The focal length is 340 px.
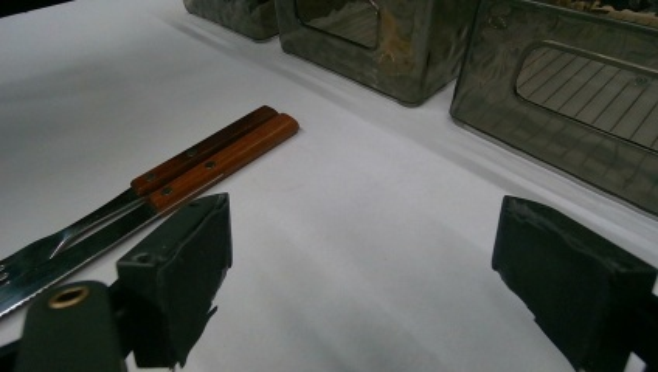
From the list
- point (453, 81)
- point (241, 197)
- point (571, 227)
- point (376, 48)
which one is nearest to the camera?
point (571, 227)

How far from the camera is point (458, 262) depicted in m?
0.15

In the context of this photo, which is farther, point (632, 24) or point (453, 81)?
point (453, 81)

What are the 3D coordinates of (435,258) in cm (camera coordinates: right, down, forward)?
(4.8, 3.3, 15.2)

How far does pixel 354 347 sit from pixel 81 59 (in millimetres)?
365

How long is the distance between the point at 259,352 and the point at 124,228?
0.312ft

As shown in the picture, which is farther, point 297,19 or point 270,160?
point 297,19

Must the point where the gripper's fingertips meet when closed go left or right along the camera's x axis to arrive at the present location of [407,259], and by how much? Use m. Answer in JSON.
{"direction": "right", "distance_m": 0.027}

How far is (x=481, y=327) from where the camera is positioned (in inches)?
5.13

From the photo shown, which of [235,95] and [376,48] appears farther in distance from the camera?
[235,95]

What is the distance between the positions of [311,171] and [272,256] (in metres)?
0.06

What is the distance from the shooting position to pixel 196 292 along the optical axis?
7.4 cm

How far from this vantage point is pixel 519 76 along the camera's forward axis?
17.1 cm

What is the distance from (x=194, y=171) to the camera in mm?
188

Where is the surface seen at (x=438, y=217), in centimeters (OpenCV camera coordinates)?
(5.4, 1.6, 16.7)

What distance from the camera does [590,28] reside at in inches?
5.47

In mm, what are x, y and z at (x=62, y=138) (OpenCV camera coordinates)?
(-188, -33, 236)

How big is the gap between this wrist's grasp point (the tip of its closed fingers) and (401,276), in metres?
0.05

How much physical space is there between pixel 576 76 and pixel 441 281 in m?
0.20

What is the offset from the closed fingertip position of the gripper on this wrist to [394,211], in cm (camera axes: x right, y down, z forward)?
(2.5, 0.7, 6.0)

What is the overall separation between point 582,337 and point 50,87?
1.255 ft

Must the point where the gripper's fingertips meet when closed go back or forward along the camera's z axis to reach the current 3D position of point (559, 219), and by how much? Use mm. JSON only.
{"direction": "back", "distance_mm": 34}

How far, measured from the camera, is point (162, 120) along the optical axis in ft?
0.80

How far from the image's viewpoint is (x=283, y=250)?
0.16m

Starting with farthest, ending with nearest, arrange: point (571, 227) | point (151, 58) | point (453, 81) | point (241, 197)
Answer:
point (151, 58)
point (453, 81)
point (241, 197)
point (571, 227)

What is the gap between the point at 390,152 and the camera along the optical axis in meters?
0.20

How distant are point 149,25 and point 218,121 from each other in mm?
225
